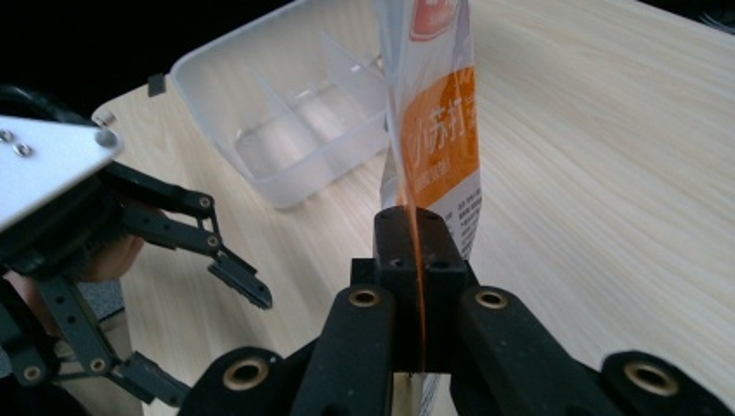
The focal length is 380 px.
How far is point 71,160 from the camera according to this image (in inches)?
5.45

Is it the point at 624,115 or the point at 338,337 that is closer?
the point at 338,337

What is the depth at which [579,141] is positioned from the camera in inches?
12.51

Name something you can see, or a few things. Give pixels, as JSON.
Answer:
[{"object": "clear plastic container", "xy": [290, 130]}]

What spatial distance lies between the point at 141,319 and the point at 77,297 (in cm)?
13.0

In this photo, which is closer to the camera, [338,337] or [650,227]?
[338,337]

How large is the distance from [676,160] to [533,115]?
115 millimetres

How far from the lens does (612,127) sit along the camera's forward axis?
321mm

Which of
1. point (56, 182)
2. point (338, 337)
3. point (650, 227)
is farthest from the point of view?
point (650, 227)

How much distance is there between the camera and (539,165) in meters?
0.311

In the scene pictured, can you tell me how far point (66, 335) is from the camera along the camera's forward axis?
0.164 m

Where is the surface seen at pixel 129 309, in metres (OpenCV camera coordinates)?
(-0.187, 0.079, 0.294)

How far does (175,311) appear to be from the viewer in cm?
28.7

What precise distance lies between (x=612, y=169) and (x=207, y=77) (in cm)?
35.6

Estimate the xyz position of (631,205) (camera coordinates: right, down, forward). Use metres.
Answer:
(0.196, -0.003, 0.275)

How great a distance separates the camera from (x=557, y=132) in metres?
0.328

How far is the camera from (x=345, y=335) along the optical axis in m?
0.061

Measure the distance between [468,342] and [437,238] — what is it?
0.030 m
